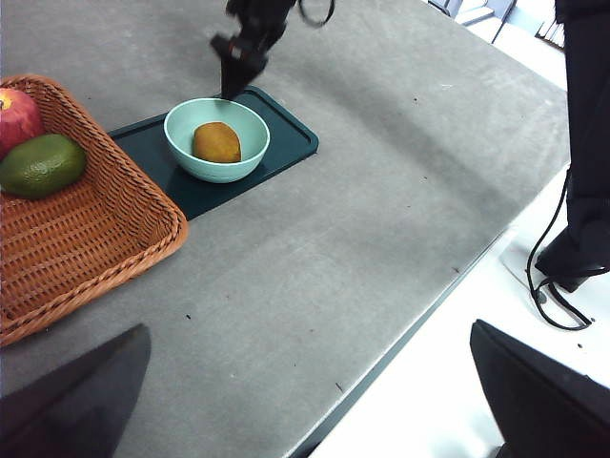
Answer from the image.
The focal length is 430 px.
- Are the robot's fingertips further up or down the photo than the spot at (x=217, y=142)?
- down
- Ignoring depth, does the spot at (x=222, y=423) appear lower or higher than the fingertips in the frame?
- lower
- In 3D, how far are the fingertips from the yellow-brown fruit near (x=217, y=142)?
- about 16.8 in
